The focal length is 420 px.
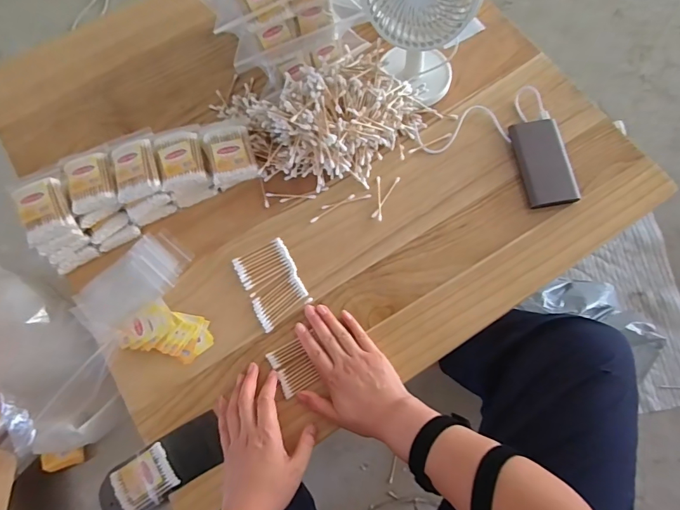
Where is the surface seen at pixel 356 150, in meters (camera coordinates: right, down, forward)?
(0.025, -0.143, 0.594)

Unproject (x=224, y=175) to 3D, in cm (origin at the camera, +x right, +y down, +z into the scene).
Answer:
(-14.4, -9.9, 56.2)

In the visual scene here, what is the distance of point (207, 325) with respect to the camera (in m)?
0.559

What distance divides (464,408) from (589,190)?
510 mm

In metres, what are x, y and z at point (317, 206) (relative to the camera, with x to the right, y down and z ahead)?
(-0.029, -0.066, 0.602)

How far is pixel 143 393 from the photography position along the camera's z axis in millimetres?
539

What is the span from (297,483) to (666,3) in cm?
172.8

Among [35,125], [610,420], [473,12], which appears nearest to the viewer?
[610,420]

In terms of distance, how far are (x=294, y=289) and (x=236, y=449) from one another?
20.4 centimetres

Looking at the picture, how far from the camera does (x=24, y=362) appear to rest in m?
0.556

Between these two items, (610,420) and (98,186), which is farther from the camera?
(98,186)

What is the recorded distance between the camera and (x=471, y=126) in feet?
2.050

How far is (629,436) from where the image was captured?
1.392 feet

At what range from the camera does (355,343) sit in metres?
0.513

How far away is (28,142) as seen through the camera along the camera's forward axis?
2.258 feet

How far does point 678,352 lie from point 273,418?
1005 mm

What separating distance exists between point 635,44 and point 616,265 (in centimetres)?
71.9

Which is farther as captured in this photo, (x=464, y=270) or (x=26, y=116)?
(x=26, y=116)

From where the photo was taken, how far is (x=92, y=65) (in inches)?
27.71

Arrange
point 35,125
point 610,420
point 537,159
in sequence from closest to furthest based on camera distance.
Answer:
point 610,420
point 537,159
point 35,125

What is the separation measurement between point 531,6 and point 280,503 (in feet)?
5.142

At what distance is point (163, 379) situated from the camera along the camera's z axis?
1.771 feet

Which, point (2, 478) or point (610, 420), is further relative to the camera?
point (2, 478)
